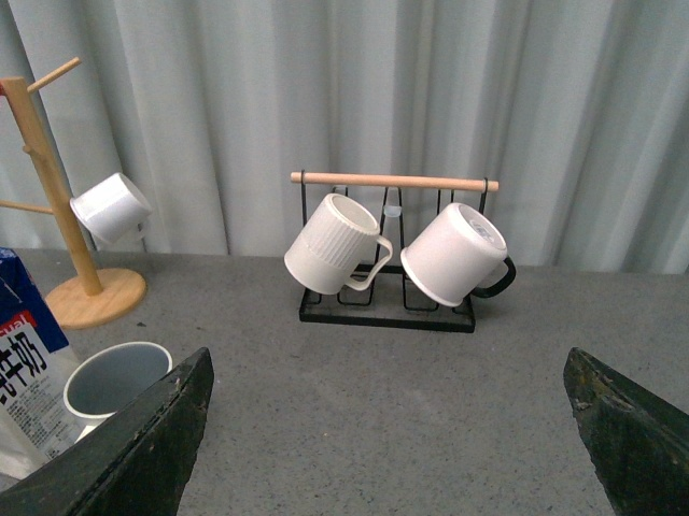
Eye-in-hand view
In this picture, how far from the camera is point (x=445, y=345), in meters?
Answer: approximately 0.521 meters
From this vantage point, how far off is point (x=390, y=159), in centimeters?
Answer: approximately 61.0 centimeters
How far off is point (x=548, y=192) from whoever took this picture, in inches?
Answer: approximately 24.9 inches
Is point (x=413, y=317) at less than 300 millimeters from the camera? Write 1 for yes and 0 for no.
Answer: 0
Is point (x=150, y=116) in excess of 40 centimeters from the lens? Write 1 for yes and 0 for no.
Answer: 1
